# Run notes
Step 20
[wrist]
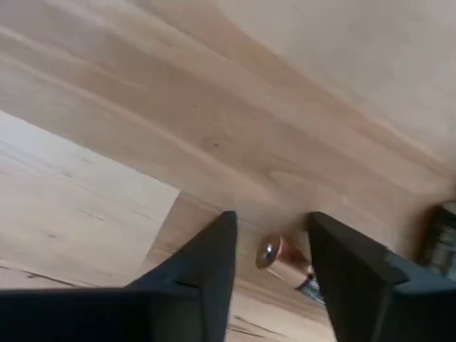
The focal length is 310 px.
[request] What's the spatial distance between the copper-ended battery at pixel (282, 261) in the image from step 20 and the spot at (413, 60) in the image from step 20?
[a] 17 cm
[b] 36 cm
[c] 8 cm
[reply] c
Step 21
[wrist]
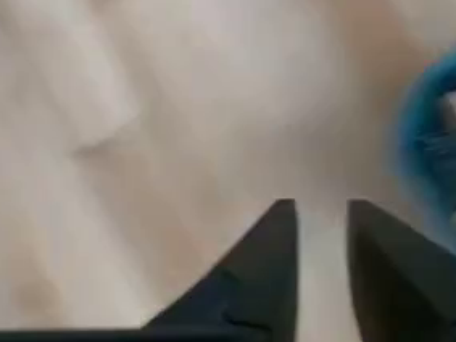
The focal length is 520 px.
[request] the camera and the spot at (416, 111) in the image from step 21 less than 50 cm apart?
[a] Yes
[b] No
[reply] a
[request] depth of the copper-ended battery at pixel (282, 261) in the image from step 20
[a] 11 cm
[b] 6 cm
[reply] a
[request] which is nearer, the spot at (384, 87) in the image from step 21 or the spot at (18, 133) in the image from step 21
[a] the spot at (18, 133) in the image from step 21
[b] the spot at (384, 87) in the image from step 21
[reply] b
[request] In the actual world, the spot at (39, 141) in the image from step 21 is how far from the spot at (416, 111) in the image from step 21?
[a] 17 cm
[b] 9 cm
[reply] a
